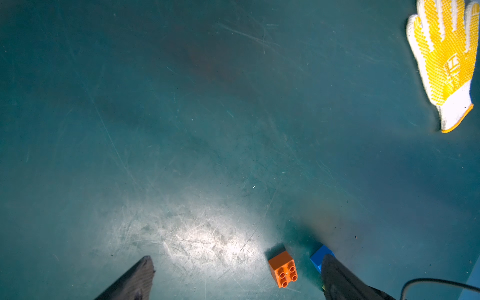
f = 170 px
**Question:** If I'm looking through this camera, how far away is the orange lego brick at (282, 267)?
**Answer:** 231mm.

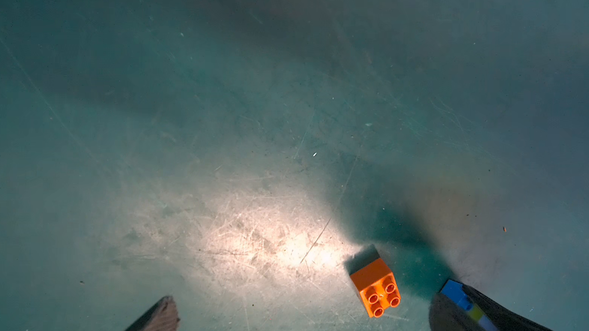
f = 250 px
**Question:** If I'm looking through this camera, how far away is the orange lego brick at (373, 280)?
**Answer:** 209mm.

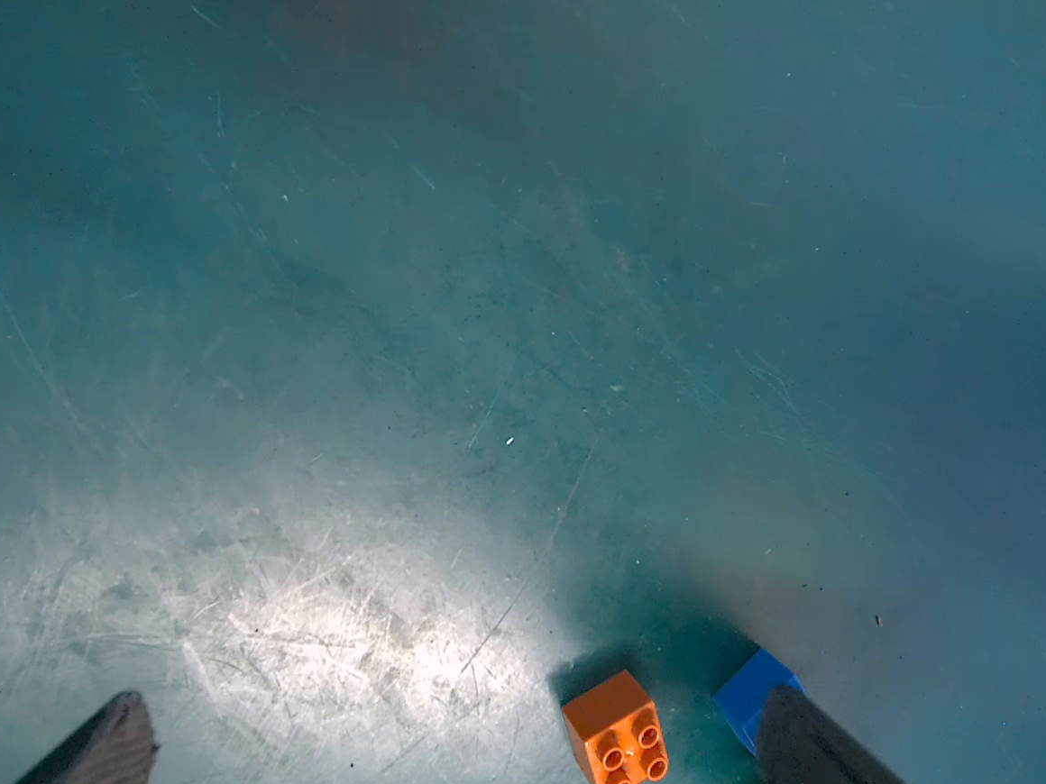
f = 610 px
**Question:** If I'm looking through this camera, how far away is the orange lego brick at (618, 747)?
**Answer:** 229mm.

